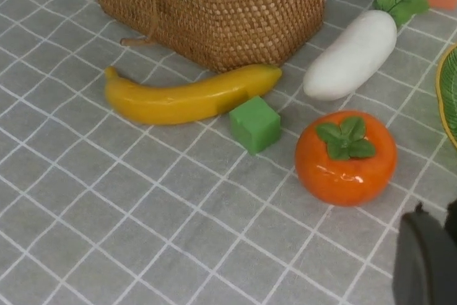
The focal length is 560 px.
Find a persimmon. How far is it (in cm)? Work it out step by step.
Pixel: (345, 149)
Opposite edges: (295, 158), (396, 158)
Span in pixels = 396 − 295 = 101 px
Actual span ≈ 8.3 cm
Distance from the camera = focal length × actual span / span in pixels = 560 × 8.3 / 101 = 46.0 cm
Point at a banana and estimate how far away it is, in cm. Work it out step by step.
Pixel: (205, 99)
Opposite edges: (105, 96), (264, 94)
Span in pixels = √((264 − 105)² + (96 − 94)²) = 159 px
Actual span ≈ 16.1 cm
Distance from the camera = focal length × actual span / span in pixels = 560 × 16.1 / 159 = 56.7 cm
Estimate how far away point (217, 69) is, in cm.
59.2
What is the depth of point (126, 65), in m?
0.63
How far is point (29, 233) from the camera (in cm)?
50.3
